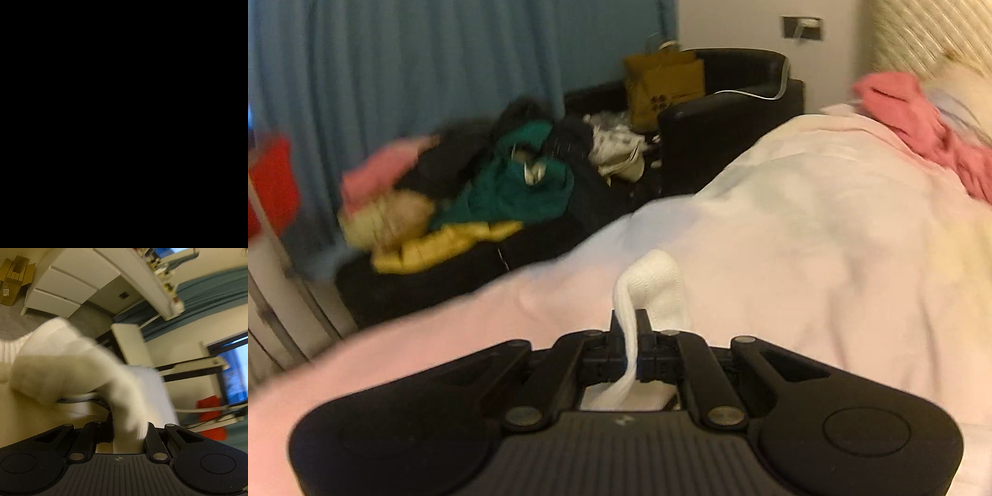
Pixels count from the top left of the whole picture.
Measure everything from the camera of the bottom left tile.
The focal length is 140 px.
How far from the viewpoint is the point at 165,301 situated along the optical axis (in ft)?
3.715

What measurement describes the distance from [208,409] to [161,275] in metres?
1.198

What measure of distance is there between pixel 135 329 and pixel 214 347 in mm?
941

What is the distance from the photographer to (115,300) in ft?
5.044

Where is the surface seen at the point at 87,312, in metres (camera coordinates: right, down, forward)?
(-0.379, -0.636, 1.383)

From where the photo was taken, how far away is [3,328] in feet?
2.077

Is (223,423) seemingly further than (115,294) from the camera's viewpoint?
No

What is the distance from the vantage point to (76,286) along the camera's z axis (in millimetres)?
733

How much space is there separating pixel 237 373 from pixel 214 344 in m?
0.418

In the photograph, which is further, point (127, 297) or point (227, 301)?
point (127, 297)

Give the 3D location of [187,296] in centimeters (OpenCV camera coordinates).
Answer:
(72.4, -86.2, 134.1)

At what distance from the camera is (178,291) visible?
139.4 centimetres

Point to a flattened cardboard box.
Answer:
(15, 278)

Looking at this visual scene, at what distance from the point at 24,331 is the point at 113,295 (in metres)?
1.052

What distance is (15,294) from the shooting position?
63.7 cm

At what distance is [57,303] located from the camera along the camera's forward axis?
0.802 metres

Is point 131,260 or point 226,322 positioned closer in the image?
point 131,260

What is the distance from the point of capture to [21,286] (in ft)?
1.992
